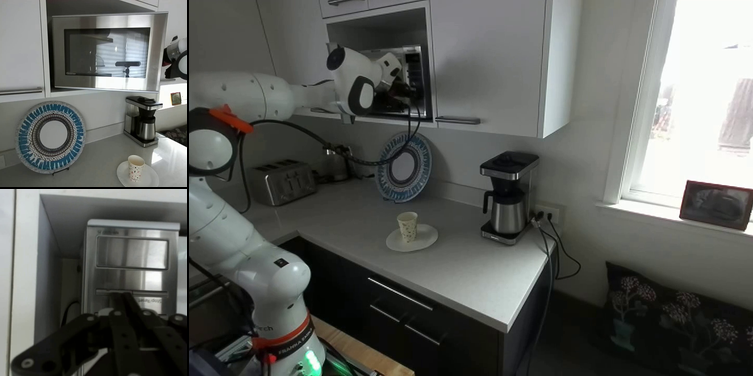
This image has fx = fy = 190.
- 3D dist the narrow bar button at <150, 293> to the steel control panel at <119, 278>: 3.2 centimeters
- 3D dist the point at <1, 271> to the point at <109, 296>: 9.3 centimeters
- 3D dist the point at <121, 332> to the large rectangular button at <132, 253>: 9.6 centimeters
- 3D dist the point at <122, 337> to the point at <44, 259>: 13.7 centimeters
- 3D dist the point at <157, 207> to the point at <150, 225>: 1.9 centimeters
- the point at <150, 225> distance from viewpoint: 17.7 centimeters
